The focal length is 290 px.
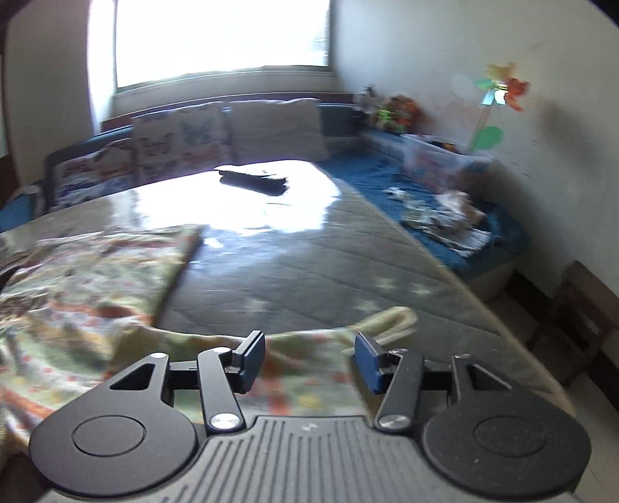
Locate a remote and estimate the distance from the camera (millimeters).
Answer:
(252, 180), 499 millimeters

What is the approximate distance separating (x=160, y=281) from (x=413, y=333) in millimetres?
249

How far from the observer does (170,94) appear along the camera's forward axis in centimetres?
192.3

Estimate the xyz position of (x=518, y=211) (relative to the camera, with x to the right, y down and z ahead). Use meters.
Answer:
(1.004, -0.274, 1.096)

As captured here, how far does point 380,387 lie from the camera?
88 millimetres

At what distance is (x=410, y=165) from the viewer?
1.412m

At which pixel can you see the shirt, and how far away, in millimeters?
(89, 294), 241 millimeters

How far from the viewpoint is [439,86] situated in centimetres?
132.7

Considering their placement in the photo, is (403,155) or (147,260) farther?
(403,155)

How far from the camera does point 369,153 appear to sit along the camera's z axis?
183.3cm

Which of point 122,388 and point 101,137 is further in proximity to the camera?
point 101,137

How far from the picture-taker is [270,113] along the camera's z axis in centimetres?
162.0

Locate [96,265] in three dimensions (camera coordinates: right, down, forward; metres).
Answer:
(-0.270, -0.003, 0.291)

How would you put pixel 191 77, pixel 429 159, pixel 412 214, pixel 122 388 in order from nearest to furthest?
pixel 122 388
pixel 412 214
pixel 429 159
pixel 191 77

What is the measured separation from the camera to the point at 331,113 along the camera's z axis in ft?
5.935

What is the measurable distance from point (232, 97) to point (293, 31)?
1.028 metres

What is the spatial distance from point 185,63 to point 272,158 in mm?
1489

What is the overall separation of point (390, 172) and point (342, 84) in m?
1.423

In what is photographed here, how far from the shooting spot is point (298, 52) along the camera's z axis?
2.223 meters
